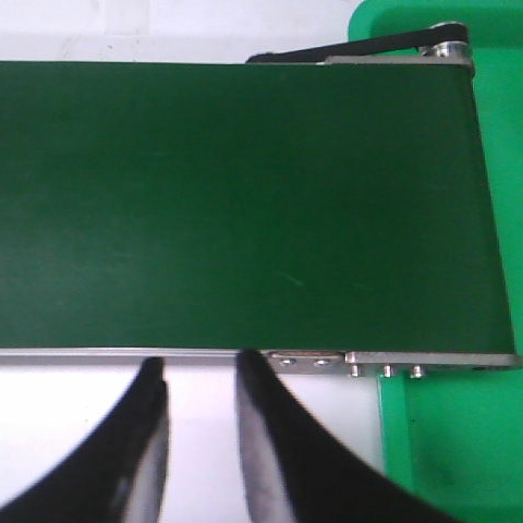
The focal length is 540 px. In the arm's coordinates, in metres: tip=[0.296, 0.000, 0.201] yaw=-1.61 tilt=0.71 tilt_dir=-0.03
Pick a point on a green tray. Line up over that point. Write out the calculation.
Green tray: pixel (466, 436)
Where the gripper would land: (215, 425)
Offset right in the image: about 0.137 m
Offset up in the image: about -0.008 m
Image right, in the arm's axes = (cos(yaw), sin(yaw)) = (cos(-1.61), sin(-1.61)) = (-0.039, -0.999)
Image up, in the arm's axes = (-sin(yaw), cos(yaw)) = (0.999, -0.039)
Move = offset right * image right + offset up * image up = 0.137 * (-0.039, -0.999) + (-0.008) * (0.999, -0.039) = (-0.013, -0.137) m
New position = tip + move = (0.296, 0.000) + (-0.013, -0.137) = (0.283, -0.137) m
Length of the move = sqrt((-0.013)^2 + (-0.137)^2) = 0.138 m
Lined up to begin with (within 0.02 m)? 0.138 >= 0.02, so no
